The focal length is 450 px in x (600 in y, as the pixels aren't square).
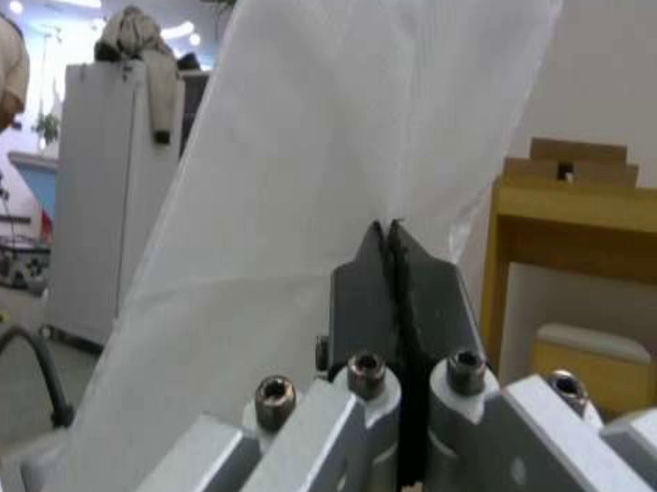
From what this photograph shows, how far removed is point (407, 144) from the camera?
14.6cm

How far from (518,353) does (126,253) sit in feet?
5.599

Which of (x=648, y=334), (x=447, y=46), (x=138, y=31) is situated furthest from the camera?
(x=138, y=31)

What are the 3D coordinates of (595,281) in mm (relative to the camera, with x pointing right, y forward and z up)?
(1076, 1775, -108)

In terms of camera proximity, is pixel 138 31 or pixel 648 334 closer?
pixel 648 334

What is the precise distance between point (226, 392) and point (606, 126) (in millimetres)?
2022

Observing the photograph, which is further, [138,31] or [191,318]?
[138,31]

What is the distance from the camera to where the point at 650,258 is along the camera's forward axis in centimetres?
161.2

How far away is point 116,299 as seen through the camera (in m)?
1.948

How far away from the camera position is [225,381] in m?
0.148

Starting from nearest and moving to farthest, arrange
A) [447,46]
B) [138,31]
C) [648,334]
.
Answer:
[447,46], [648,334], [138,31]

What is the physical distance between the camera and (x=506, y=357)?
1912mm

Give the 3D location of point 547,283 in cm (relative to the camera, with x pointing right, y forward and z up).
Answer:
(92.1, 185.6, -11.9)

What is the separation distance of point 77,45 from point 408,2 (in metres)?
5.571

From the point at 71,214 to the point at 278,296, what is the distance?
226.7cm

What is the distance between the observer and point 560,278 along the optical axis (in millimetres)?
1835

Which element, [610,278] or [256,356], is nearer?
[256,356]

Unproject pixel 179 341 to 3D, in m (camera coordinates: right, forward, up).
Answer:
(-0.047, 0.146, -0.023)

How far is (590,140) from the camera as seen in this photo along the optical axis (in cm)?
177.9

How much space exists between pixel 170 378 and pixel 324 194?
6.6 centimetres

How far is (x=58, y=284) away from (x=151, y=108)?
768 millimetres

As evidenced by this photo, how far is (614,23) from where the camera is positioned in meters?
1.756

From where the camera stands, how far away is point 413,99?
0.146 meters
